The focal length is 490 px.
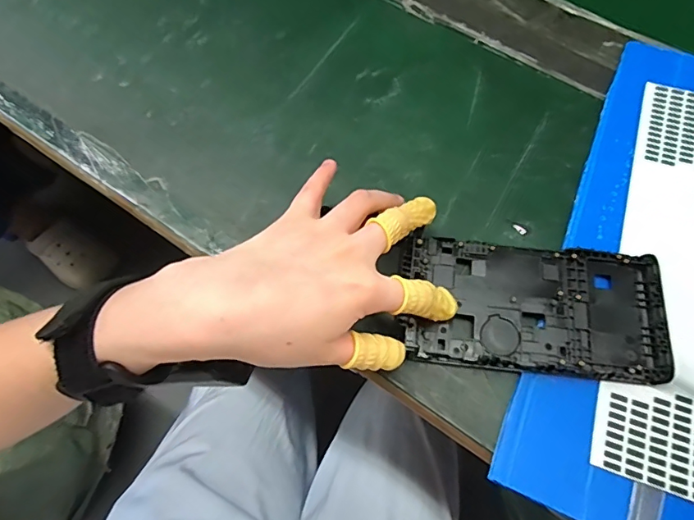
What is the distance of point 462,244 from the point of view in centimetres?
30.2

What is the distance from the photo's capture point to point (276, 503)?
1.603ft

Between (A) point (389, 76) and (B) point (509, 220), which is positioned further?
(A) point (389, 76)

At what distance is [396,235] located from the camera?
259 millimetres

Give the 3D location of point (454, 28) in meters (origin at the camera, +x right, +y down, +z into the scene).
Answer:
(0.087, -0.189, 0.383)

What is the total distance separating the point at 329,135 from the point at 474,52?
5.49 inches

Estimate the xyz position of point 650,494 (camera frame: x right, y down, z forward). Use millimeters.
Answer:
(156, 120, 249)

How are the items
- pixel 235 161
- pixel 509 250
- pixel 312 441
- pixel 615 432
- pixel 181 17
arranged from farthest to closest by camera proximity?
pixel 312 441, pixel 181 17, pixel 235 161, pixel 509 250, pixel 615 432

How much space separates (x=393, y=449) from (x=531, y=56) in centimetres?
37.8

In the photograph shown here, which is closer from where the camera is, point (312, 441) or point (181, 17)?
point (181, 17)

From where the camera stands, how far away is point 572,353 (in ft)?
0.887

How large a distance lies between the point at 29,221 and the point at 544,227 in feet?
2.826

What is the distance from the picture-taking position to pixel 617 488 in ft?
0.825

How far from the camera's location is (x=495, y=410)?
275 mm

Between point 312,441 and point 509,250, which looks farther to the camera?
point 312,441

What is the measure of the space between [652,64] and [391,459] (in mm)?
411

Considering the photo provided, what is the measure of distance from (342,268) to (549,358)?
135 mm

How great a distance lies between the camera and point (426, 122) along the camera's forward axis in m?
0.348

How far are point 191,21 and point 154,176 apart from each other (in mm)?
146

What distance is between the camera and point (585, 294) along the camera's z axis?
0.926 feet

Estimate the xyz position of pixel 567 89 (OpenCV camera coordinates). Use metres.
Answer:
(0.168, -0.130, 0.357)

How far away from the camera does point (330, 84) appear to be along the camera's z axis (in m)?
0.363

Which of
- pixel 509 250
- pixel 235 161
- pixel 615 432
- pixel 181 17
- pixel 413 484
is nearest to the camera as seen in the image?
pixel 615 432
